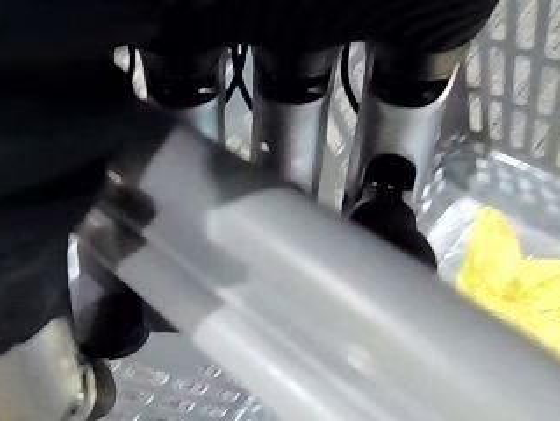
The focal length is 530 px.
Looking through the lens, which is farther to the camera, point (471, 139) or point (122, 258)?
point (471, 139)

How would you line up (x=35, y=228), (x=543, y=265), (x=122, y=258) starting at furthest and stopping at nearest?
(x=543, y=265) > (x=122, y=258) > (x=35, y=228)

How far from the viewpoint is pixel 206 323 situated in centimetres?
8.2

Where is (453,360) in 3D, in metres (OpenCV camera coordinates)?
(0.022, 0.019, 0.071)

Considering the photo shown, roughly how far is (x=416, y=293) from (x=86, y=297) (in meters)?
0.067

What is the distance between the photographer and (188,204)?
3.23 inches

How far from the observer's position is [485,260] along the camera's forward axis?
318mm

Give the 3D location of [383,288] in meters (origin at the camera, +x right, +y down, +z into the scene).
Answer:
(0.014, 0.011, 0.075)

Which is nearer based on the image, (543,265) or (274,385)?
(274,385)

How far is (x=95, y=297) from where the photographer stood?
107mm

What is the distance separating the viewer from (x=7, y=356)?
0.234 feet

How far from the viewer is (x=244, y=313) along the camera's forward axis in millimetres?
81

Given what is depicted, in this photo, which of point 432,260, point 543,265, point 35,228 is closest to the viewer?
point 35,228

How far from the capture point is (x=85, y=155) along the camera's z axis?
0.192 ft

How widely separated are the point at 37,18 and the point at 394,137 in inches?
3.65

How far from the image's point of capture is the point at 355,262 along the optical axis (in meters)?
0.077

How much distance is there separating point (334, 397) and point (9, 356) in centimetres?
4.7

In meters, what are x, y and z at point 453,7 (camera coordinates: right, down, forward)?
(0.024, -0.028, 0.085)

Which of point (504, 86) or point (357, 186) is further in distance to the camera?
point (504, 86)

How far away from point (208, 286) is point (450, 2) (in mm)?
52

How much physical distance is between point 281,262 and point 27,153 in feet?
0.127

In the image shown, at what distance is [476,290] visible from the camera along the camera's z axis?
0.309 metres
